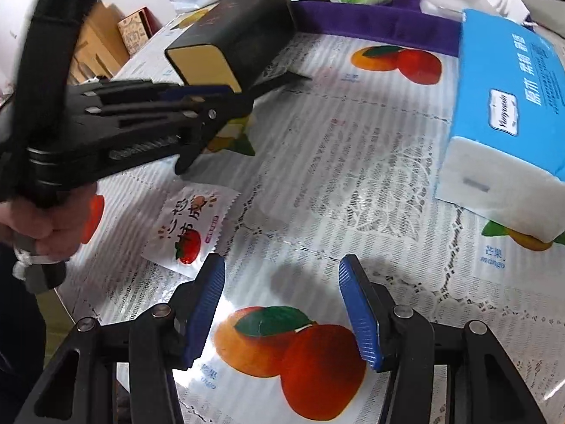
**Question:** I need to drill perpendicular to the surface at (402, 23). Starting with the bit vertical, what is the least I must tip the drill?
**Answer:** ~82°

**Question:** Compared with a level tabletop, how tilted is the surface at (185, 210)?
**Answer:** ~9°

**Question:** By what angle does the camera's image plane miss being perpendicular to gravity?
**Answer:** ~30°

